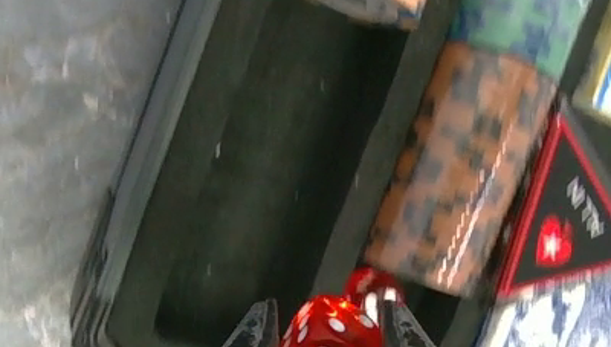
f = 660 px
Operator: What's the range from the camera to pixel <584, 2>?
Robot: About 19.0 cm
Operator: Which lies at the greater depth: pixel <601, 292> or pixel <402, 37>?
Robot: Pixel <601, 292>
Operator: Find the depth of pixel <2, 100>.
Robot: About 20.3 cm
Operator: Estimate how far from the lens pixel <74, 219> is.
Robot: About 21.5 cm
